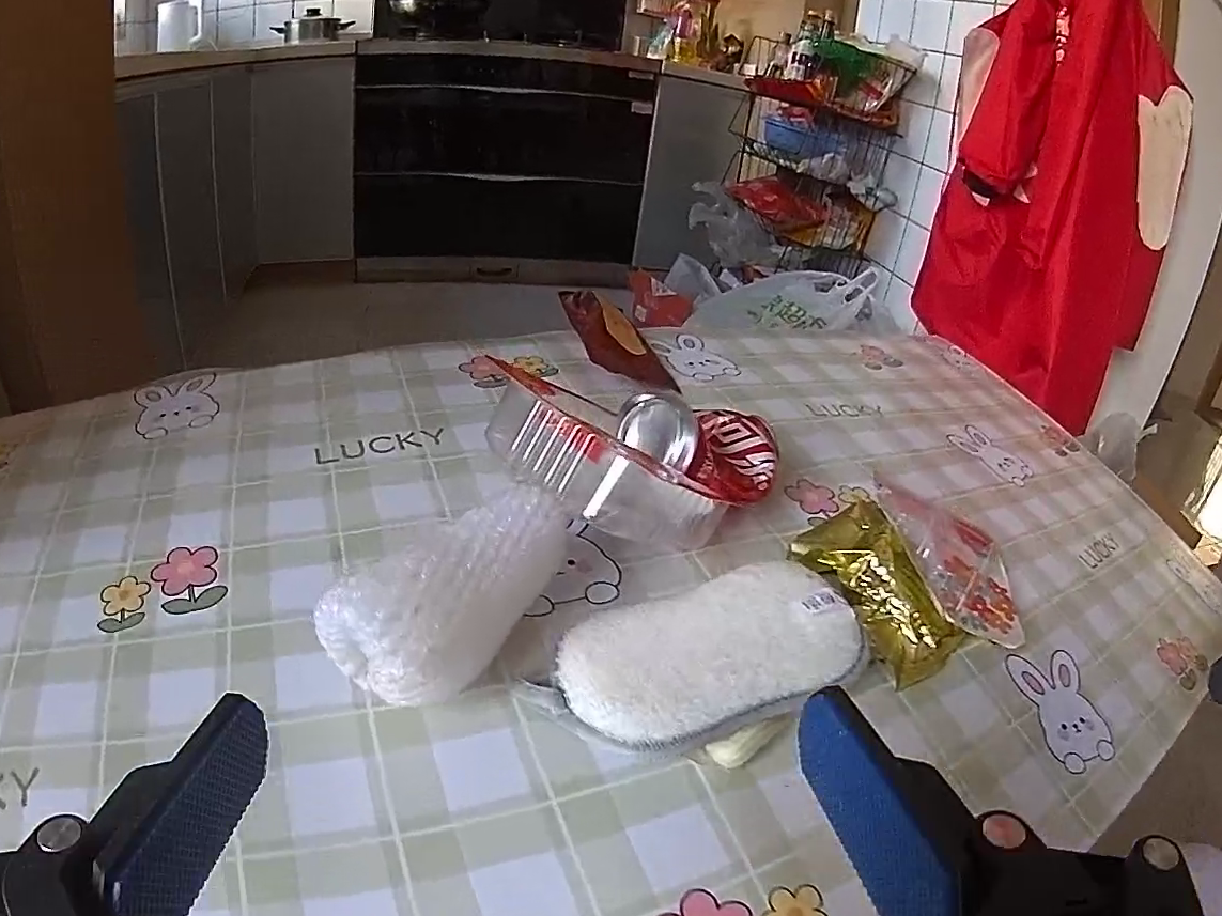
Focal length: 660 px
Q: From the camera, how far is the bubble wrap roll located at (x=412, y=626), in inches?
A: Maybe 9.6 inches.
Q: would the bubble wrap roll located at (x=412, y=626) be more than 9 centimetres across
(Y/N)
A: N
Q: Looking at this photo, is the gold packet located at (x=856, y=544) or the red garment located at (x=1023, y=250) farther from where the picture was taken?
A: I think the red garment.
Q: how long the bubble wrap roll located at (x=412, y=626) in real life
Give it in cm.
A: It comes to about 11.8 centimetres.
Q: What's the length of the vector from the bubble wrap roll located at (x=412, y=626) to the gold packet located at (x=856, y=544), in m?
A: Roughly 0.270 metres in a straight line.
